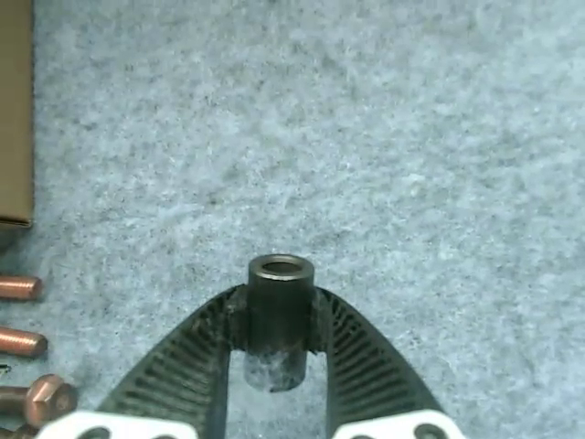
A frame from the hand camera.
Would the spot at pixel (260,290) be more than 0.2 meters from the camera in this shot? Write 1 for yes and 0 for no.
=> 0
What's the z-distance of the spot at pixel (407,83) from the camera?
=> Roughly 16.9 centimeters.
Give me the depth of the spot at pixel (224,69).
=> Roughly 18.3 centimeters.
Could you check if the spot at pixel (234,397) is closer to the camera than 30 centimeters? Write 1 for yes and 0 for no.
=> 1
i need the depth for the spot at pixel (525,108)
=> Roughly 16.0 centimeters.
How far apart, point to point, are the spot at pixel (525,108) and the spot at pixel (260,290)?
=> Roughly 12.6 centimeters.
